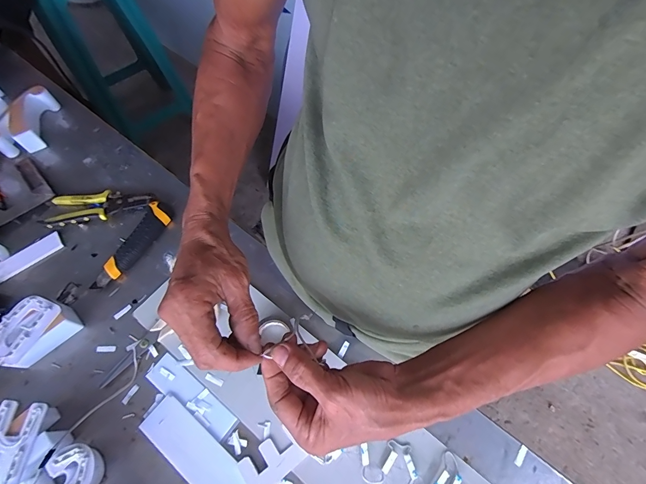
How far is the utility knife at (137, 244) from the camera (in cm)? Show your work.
Opposite edges: (165, 205), (103, 287)
Actual span across the view ≈ 16.0 cm
Span in the image = √((165 - 103)² + (287 - 205)²) = 103 px
Focal length ≈ 330 px
Depth = focal length × actual span / span in the image = 330 × 16.0 / 103 = 51.3 cm
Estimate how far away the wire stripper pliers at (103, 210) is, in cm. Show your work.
Opposite edges: (40, 219), (147, 205)
Actual span across the view ≈ 17.8 cm
Span in the image = √((147 - 40)² + (219 - 205)²) = 108 px
Depth = focal length × actual span / span in the image = 330 × 17.8 / 108 = 54.4 cm
